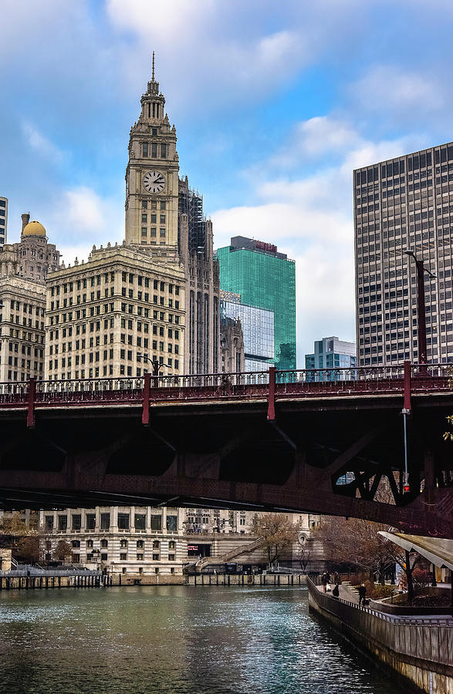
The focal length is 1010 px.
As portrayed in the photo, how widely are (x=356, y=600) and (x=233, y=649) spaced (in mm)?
15723

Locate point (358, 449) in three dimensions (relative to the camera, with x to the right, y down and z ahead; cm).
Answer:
(556, 431, 4256)

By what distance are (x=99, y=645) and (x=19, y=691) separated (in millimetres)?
18973

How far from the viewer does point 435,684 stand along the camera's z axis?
123 feet

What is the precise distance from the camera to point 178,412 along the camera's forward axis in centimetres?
4609

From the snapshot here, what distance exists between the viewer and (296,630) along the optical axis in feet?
255

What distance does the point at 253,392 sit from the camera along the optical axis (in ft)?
148

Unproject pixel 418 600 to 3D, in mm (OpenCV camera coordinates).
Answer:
(10564, 13937, 55500)

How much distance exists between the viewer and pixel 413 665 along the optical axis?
41.9 m

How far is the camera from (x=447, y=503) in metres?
41.2

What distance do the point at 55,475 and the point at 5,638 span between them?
27.7m

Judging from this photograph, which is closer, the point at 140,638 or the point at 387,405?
the point at 387,405

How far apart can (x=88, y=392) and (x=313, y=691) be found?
1756 cm

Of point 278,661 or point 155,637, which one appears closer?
point 278,661

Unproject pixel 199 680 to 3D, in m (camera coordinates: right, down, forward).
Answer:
(-1.33, 16.47, 49.81)

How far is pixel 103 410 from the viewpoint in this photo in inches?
1853

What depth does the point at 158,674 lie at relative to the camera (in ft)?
169

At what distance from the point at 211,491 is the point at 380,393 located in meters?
8.58

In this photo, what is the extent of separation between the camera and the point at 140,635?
7231cm

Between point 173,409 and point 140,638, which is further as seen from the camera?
point 140,638

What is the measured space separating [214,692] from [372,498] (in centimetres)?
1156

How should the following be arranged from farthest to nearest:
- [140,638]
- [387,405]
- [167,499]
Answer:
[140,638] → [167,499] → [387,405]

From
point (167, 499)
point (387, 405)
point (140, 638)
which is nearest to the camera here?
point (387, 405)
